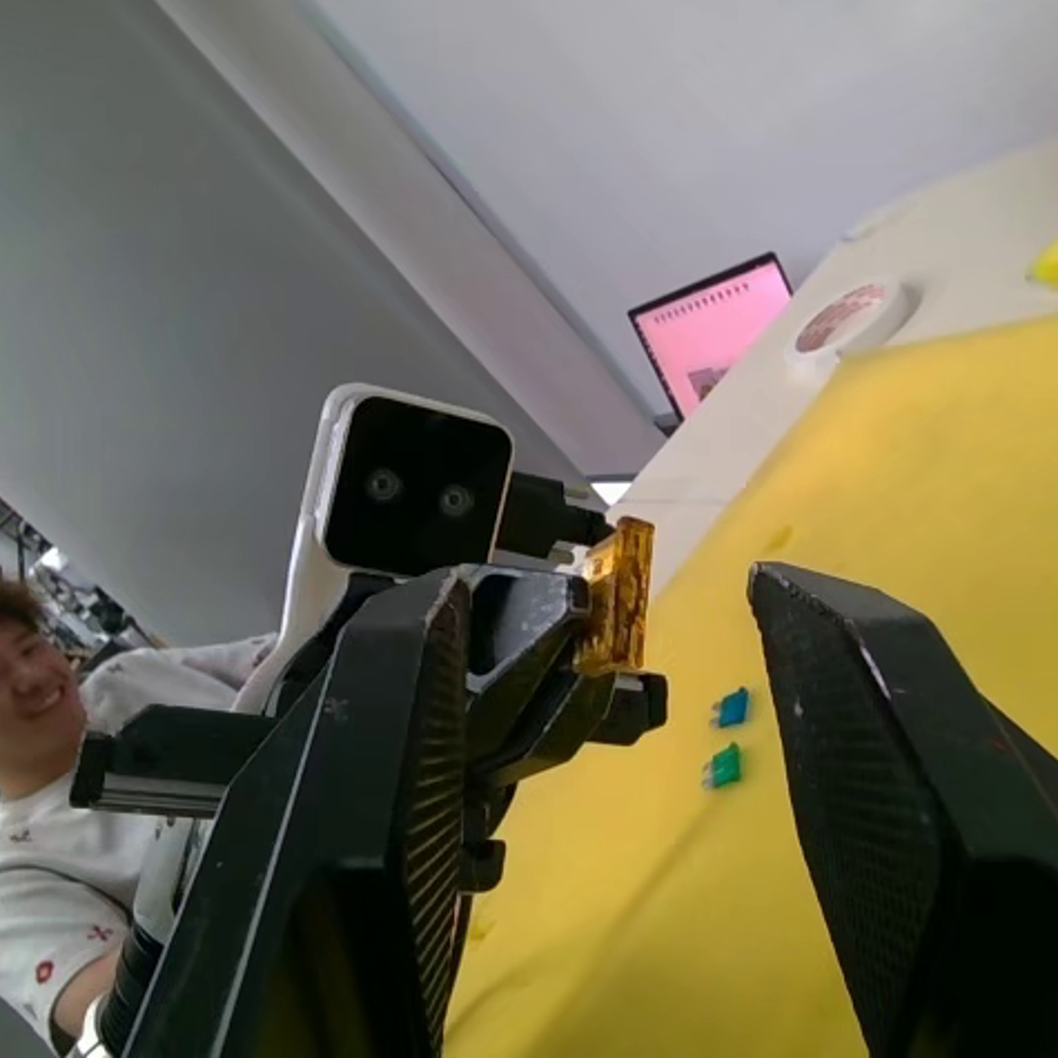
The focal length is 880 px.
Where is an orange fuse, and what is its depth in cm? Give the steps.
Pixel: (618, 593)
Edge pixels: (607, 670), (622, 520)
Size in the image = √((622 − 607)² + (670 − 520)²) = 151 px
Physical size ≈ 1.9 cm
Depth = focal length × physical size / size in the image = 880 × 1.9 / 151 = 11.1 cm
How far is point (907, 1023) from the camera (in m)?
0.07
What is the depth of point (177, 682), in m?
1.03
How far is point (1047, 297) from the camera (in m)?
0.51
